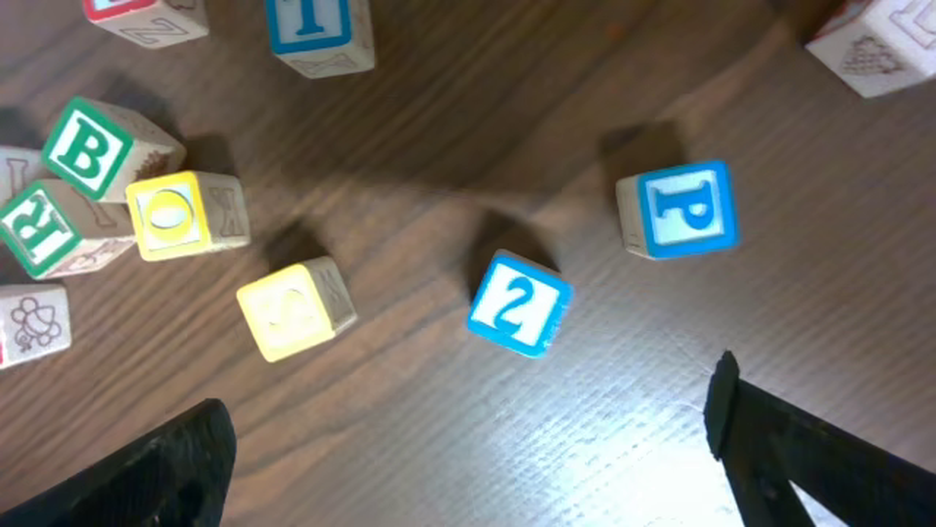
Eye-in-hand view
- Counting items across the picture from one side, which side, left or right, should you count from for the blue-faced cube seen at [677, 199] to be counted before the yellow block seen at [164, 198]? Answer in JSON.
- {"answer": "right"}
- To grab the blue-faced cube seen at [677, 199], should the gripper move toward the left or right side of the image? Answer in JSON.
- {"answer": "right"}
